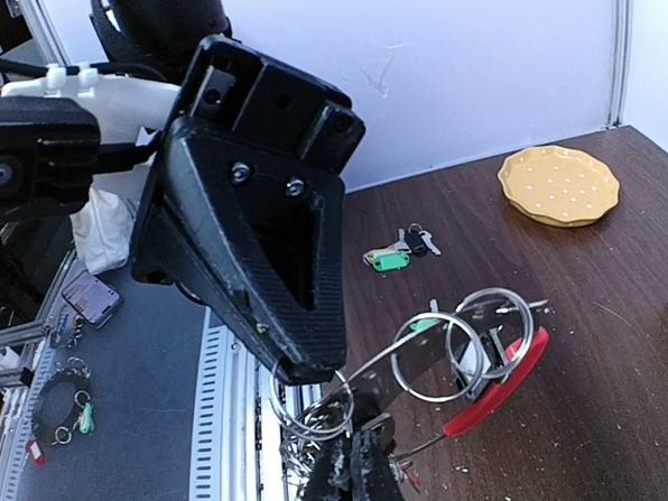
Order pixel (189, 274) and pixel (377, 64) by distance to the camera: which is closest?
Answer: Pixel (189, 274)
Measure pixel (377, 64) to pixel (189, 274), straight line. A rough figure will do.
Answer: 57 cm
If you measured from the camera, how much farther would pixel (443, 226) be than pixel (250, 198)? A rough figure will do.
Answer: 41 cm
Please report the distance between the lens and pixel (38, 340). A rough figure will do.
Answer: 57 cm
Estimate the true distance between pixel (443, 226) and pixel (250, 198). A rough figure will do.
Answer: 45 cm
Is it pixel (107, 287) or pixel (380, 16) that's closer to the camera?
Answer: Pixel (380, 16)
Find the real distance, not the image one, between pixel (107, 287) and pixel (38, 340). A rough figure will do.
Answer: 20 cm
